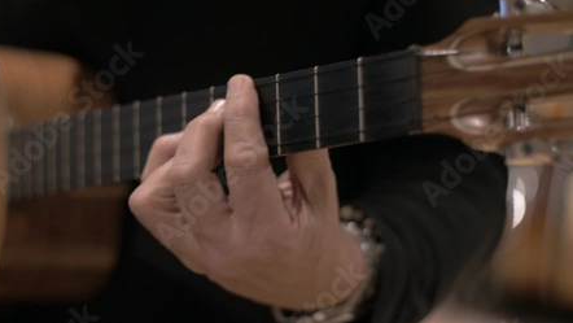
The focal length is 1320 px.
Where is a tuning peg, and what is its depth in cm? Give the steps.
Pixel: (533, 5)
Opposite edges: (515, 4), (558, 8)
Size in pixels = sqrt((558 - 515)^2 + (8 - 4)^2) = 43 px
Physical size: about 2.7 cm
Distance from the camera = focal length * physical size / size in pixels = 1320 * 2.7 / 43 = 82.9 cm
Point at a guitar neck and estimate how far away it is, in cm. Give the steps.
Pixel: (280, 104)
Opposite edges: (12, 162), (416, 88)
Size in pixels = sqrt((416 - 12)^2 + (162 - 88)^2) = 411 px
Physical size: about 29.0 cm
Distance from the camera = focal length * physical size / size in pixels = 1320 * 29.0 / 411 = 93.1 cm
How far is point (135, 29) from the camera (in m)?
1.191
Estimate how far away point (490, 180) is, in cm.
108.9
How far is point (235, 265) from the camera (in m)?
0.969
